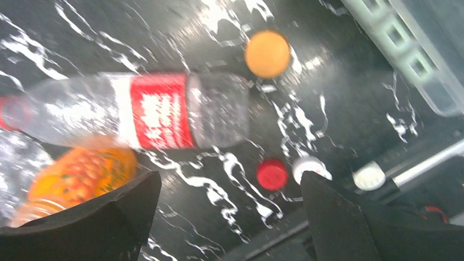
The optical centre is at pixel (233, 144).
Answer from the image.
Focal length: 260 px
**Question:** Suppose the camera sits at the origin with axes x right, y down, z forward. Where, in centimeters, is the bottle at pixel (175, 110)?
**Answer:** (-4.4, -2.5, 19.3)

